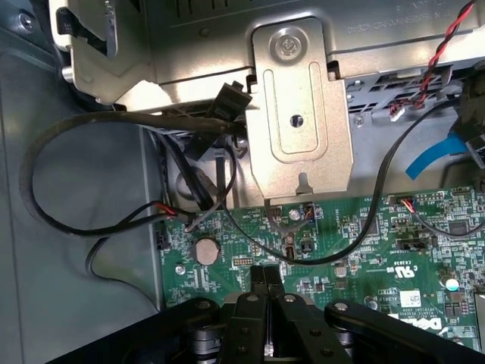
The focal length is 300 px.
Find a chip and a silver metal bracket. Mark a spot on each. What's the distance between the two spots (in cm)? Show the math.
Chip: at (458, 227), depth ≈ 20.5 cm
Silver metal bracket: at (298, 133), depth ≈ 14.3 cm
Difference across the image ≈ 13.5 cm
Depth difference = 20.5 - 14.3 = 6.2 cm
Distance = sqrt(difference across the image^2 + depth difference^2) = sqrt(13.5^2 + 6.2^2) = 14.9 cm
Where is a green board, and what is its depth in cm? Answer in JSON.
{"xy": [398, 276], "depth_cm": 21.1}
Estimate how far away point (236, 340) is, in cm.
7.9
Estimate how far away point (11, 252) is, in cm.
12.1
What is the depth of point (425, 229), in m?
0.207
